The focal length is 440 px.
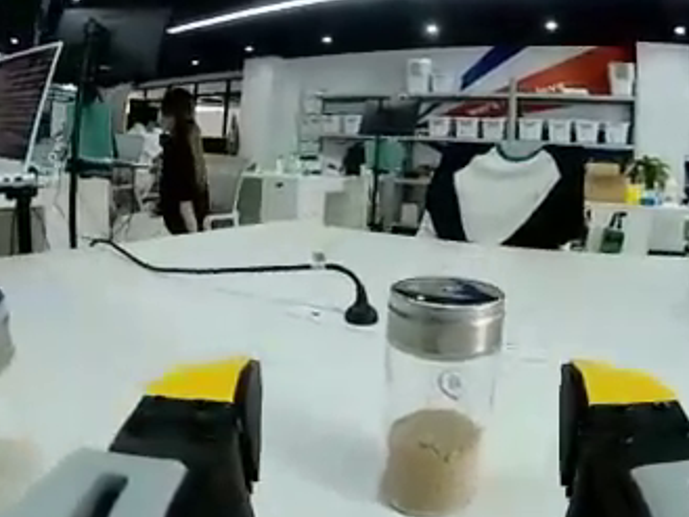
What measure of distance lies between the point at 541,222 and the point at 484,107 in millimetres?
4211

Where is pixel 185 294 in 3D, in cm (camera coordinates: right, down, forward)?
(-20.7, 5.3, 55.4)

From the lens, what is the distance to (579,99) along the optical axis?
4019mm

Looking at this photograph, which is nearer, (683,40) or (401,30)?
(683,40)

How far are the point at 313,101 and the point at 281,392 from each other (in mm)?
5521

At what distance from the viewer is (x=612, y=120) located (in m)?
3.930

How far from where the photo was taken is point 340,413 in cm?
31.3

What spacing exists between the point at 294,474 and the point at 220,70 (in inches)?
236.05

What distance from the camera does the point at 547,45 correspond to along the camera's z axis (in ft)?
13.958

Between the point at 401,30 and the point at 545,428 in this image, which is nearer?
the point at 545,428

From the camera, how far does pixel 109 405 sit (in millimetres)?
282

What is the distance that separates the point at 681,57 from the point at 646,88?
0.605 meters

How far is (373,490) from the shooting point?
230mm

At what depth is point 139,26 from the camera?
1701mm

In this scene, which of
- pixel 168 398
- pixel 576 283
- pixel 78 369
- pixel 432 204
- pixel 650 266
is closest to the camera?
pixel 168 398

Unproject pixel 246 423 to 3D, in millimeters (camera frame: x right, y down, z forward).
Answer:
(-22, 37, 93)

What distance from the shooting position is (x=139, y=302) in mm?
499

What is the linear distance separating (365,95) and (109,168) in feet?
13.517

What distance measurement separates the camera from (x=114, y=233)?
7.051ft

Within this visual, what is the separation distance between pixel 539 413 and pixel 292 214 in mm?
3254

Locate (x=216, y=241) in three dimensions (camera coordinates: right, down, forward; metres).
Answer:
(-0.268, -0.027, 0.908)

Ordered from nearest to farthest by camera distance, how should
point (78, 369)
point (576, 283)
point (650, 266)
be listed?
point (78, 369)
point (576, 283)
point (650, 266)

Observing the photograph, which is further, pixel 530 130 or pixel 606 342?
pixel 530 130
